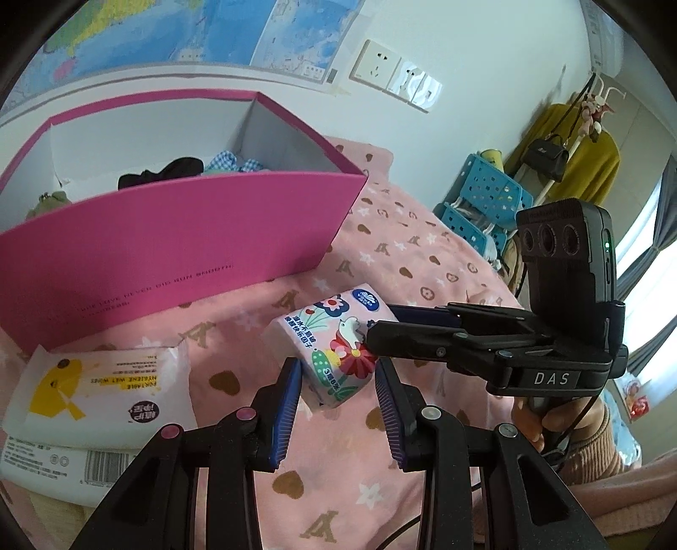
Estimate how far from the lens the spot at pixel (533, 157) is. 75.5 cm
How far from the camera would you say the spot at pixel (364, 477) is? 14.1 cm
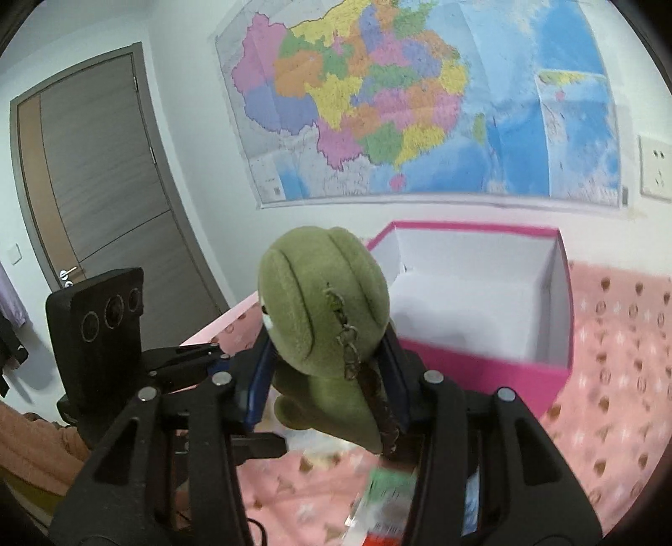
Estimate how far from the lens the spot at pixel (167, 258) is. 125.5 cm
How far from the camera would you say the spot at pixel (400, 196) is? 46.1 cm
